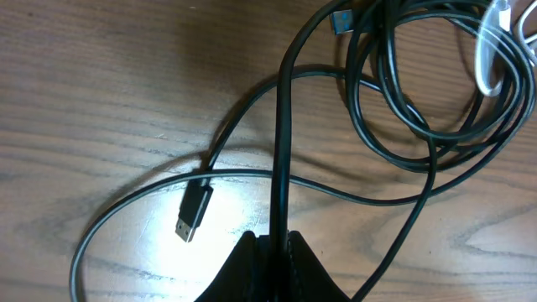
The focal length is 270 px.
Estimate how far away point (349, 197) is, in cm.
19.1
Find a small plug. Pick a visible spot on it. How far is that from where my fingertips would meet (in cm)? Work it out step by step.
Where the fingertips would meet: pixel (267, 247), depth: about 9.5 cm
Small plug: pixel (198, 192), depth: about 16.7 cm
Ahead = object depth - fingertip depth = 16.7 - 9.5 = 7.2 cm
Right of the fingertips: about -4.3 cm
Down from the fingertips: about -0.8 cm
Straight-line distance = sqrt(ahead^2 + right^2 + down^2) = sqrt(7.2^2 + (-4.3)^2 + (-0.8)^2) = 8.4 cm
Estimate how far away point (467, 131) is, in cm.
18.9
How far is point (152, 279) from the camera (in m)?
0.179
